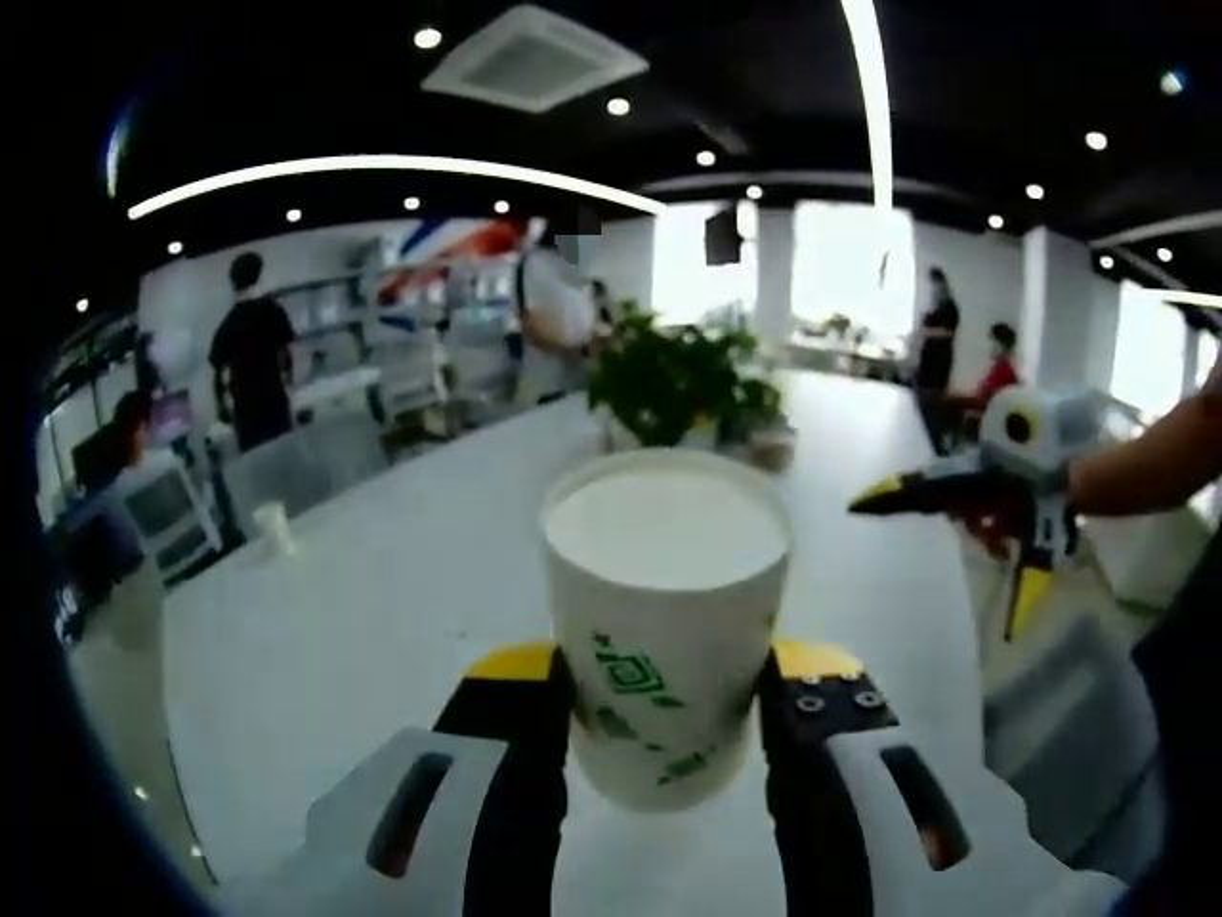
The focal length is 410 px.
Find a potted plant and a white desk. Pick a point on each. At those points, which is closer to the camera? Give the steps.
Potted plant: pixel (673, 381), depth ≈ 69.1 cm
White desk: pixel (342, 631), depth ≈ 38.5 cm
Comparison: 38.5 < 69.1
Closer to the camera: white desk
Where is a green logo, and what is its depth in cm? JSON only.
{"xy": [627, 673], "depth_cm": 7.5}
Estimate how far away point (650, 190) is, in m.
4.478
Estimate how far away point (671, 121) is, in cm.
282.0
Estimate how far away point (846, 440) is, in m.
0.986
